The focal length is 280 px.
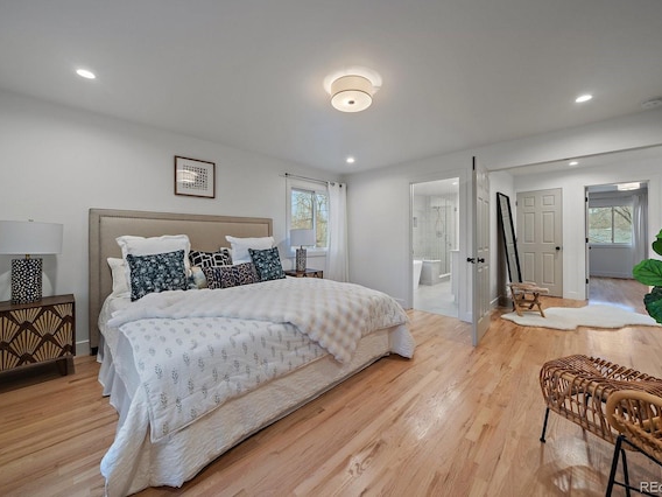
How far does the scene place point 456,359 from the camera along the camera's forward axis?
8.64ft

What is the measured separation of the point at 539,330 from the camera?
3.39m

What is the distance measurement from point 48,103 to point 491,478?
441 cm

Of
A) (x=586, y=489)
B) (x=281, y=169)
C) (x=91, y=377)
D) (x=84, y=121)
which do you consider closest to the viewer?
(x=586, y=489)

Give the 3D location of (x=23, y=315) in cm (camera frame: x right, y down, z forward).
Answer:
(-236, 52, 227)

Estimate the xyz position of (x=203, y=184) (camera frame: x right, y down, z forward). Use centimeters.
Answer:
(-162, -81, 366)

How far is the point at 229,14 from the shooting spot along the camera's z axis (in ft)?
5.34

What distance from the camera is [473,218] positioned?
3072 millimetres

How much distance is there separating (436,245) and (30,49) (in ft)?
24.4

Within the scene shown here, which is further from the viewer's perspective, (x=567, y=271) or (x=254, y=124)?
(x=567, y=271)

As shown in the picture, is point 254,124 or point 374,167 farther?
point 374,167

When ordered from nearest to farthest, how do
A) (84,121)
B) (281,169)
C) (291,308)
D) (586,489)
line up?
1. (586,489)
2. (291,308)
3. (84,121)
4. (281,169)

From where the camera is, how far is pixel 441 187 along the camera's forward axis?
617cm

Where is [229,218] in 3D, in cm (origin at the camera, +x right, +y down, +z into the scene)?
(-136, -40, 384)

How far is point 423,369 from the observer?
247 centimetres

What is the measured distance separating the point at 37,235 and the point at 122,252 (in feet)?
1.98

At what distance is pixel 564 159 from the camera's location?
3100 millimetres

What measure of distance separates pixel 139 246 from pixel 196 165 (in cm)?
129

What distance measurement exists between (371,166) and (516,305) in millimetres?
3162

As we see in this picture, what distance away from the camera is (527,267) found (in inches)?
215

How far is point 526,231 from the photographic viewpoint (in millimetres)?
5493

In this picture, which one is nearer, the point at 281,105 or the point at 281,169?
the point at 281,105

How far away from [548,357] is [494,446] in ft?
5.21
